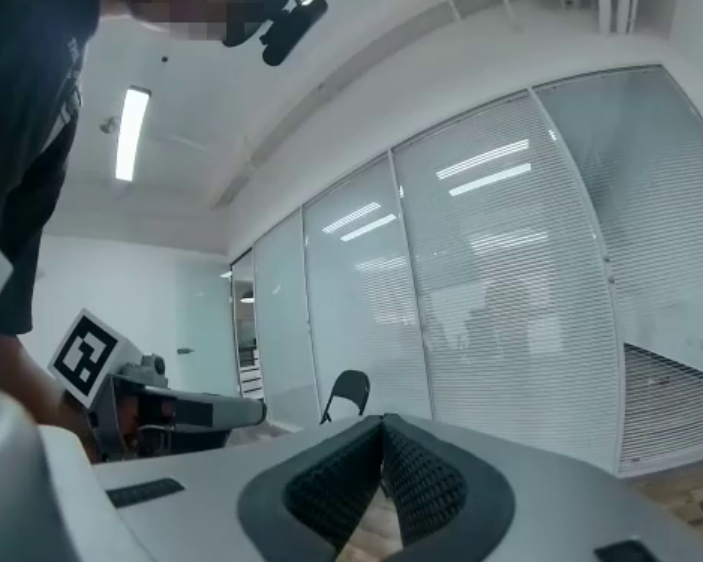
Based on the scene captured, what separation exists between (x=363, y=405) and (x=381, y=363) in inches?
18.22

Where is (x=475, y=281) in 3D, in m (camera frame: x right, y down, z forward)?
(0.707, -0.010, 1.176)

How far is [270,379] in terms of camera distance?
2.598 m

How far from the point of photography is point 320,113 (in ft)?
8.114

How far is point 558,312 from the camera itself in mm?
852

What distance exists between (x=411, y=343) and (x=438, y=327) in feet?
0.711

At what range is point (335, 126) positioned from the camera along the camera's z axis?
7.293 ft

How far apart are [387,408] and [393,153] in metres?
1.953

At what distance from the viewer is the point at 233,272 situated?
3819 millimetres

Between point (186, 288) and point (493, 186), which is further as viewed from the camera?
point (186, 288)

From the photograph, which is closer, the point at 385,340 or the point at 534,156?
the point at 534,156

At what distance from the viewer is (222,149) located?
279.8 centimetres

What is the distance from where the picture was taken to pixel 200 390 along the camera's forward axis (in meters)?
2.840

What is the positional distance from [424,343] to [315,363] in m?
1.123

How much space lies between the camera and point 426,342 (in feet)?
4.406

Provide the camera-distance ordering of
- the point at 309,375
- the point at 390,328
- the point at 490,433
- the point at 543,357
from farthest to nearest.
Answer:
the point at 309,375 → the point at 390,328 → the point at 490,433 → the point at 543,357

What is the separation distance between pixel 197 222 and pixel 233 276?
3.829 feet

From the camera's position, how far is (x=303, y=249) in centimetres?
230.9

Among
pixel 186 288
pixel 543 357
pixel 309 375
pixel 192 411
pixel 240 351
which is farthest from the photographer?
pixel 240 351

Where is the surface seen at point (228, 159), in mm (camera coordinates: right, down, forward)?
(-1805, -1766, 3002)

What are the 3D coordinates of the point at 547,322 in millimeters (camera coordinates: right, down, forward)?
(989, 196, 882)

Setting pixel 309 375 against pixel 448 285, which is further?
pixel 309 375

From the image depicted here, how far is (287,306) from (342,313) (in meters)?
0.846
